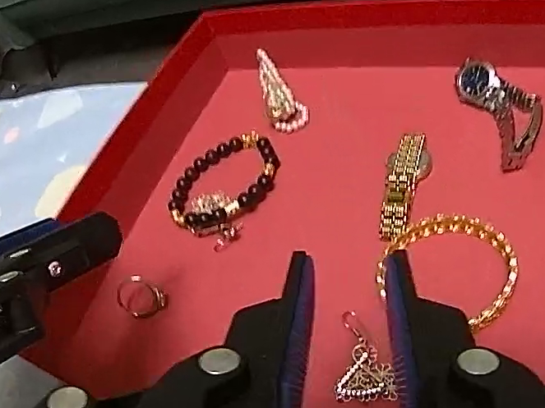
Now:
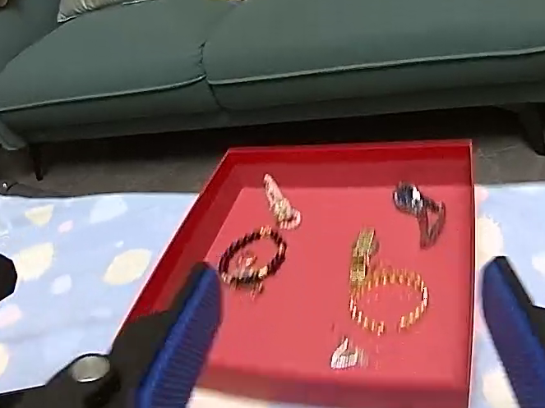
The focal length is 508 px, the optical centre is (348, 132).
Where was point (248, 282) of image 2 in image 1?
[211, 223]
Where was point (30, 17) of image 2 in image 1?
out of view
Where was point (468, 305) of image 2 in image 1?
out of view
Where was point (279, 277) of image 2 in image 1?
[263, 213]
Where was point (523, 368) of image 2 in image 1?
on the gripper
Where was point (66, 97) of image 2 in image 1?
out of view
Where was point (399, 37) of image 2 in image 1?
out of view
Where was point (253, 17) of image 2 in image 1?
out of view
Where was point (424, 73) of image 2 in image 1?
out of view
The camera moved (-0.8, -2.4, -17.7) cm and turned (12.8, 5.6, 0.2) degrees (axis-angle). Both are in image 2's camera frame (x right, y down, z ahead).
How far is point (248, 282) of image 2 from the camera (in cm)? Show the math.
Match in image 1: (211, 223)
Lens distortion: too large to triangulate
Depth ≈ 40.4 cm
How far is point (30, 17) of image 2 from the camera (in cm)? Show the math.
Match in image 1: out of view, so can't triangulate
Depth ≈ 131.7 cm
